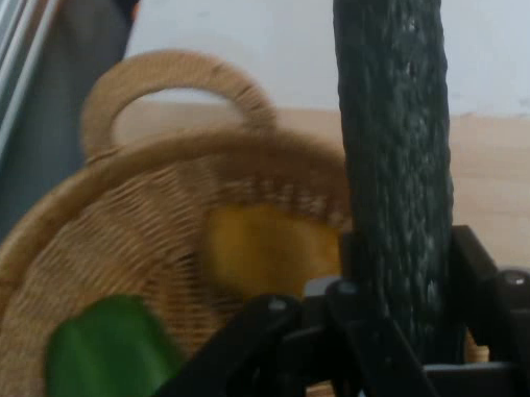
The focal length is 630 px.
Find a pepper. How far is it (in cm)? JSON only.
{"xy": [106, 355], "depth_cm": 31.7}
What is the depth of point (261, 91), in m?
0.41
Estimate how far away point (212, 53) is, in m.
0.46
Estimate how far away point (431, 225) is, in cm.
15.9
